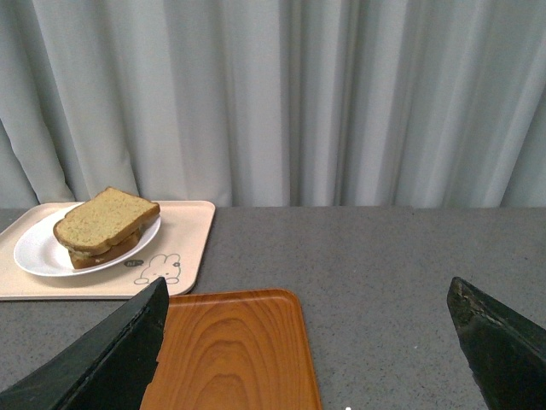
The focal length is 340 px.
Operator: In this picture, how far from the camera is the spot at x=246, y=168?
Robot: 68.9 cm.
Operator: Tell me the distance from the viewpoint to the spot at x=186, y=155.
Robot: 64.4 cm.
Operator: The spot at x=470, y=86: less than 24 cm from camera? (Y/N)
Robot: N.
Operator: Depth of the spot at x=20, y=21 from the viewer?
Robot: 54.6 cm.
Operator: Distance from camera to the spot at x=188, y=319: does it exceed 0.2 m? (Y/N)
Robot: Y.
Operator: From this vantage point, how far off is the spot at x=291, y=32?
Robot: 56.7 cm.
